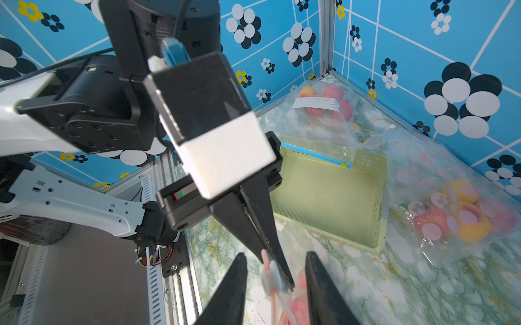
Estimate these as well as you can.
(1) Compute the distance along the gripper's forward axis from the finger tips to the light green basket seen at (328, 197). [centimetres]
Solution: 33.9 cm
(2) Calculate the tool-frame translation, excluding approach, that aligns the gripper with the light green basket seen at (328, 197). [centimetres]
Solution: Right: 15.3 cm / down: 21.9 cm
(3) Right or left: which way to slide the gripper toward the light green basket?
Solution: Right
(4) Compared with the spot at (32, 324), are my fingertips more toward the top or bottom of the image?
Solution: Top
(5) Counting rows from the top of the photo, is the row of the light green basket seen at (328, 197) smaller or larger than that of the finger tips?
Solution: Smaller
